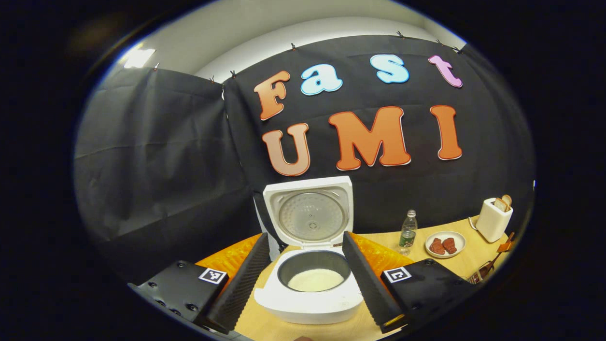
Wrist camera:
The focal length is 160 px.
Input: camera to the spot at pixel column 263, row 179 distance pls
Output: It's roughly 107.4 centimeters from the lens.
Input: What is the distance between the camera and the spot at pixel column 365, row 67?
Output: Estimated at 56.3 centimeters.
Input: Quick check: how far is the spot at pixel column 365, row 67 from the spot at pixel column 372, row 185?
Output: Approximately 68.2 centimeters.
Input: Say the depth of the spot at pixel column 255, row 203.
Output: I'd estimate 112.0 centimeters.
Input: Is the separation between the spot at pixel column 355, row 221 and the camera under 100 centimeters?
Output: Yes
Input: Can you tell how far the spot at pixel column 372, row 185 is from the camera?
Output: Close to 68.7 centimeters.
